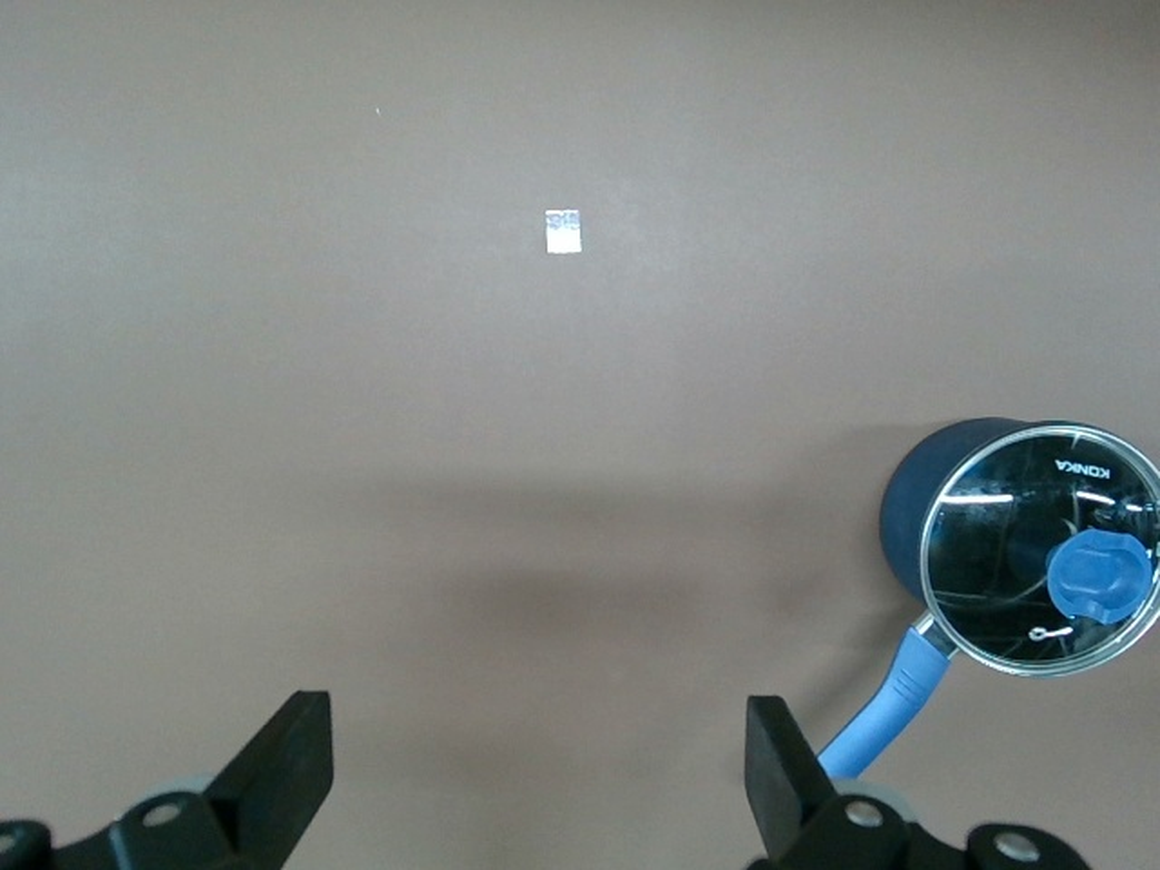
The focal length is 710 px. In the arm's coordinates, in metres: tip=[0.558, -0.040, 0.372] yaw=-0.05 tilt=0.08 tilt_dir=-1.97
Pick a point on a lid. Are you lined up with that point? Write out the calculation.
Lid: pixel (1041, 535)
Where the gripper would land: (586, 443)
Gap right in the picture ≈ 0.305 m
Gap up in the picture ≈ -0.054 m
Picture right, in the arm's axes = (cos(yaw), sin(yaw)) = (cos(-0.05), sin(-0.05)) = (0.999, -0.050)
Picture up, in the arm's axes = (-sin(yaw), cos(yaw)) = (0.050, 0.999)
Move = gap right × picture right + gap up × picture up = 0.305 × (0.999, -0.050) + (-0.054) × (0.050, 0.999) = (0.302, -0.069) m
New position = tip + move = (0.558, -0.040) + (0.302, -0.069) = (0.860, -0.109) m
Length of the move = √(0.302² + (-0.069)²) = 0.310 m
Lined up (within 0.02 m)? 0.310 ≥ 0.02, so no
